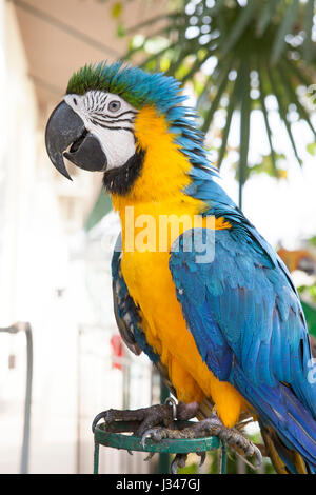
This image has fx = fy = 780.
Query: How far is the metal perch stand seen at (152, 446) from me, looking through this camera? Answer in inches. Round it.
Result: 30 inches.
